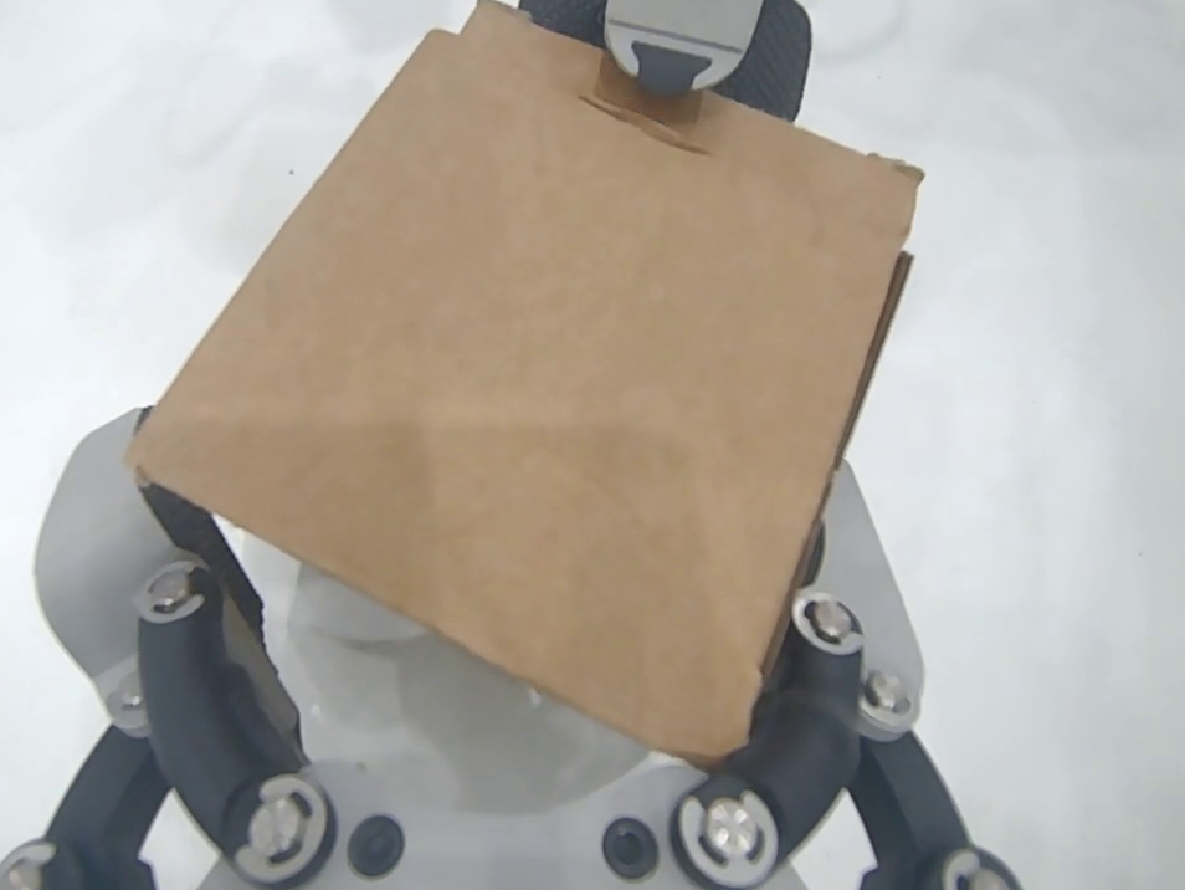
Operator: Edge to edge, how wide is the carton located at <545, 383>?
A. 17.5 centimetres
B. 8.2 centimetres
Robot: B. 8.2 centimetres
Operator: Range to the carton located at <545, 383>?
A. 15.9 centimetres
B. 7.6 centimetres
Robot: B. 7.6 centimetres
